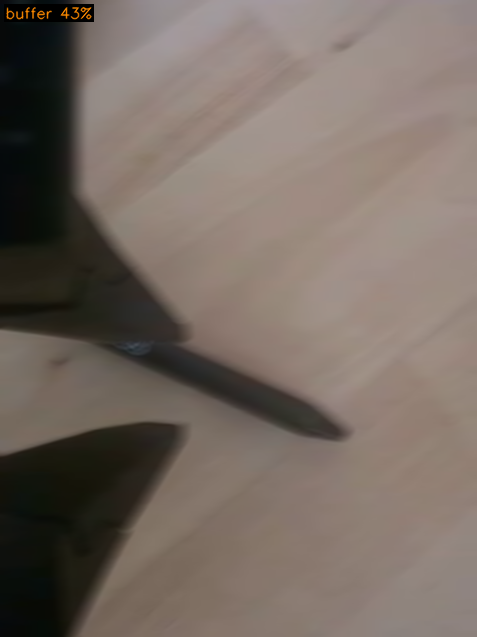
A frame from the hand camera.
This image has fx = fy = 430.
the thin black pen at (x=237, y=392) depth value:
0.12 m.
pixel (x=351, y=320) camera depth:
0.13 m.
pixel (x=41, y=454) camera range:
0.08 m.
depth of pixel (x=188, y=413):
0.13 m.
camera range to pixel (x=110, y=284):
0.07 m.
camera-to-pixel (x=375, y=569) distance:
0.12 m.
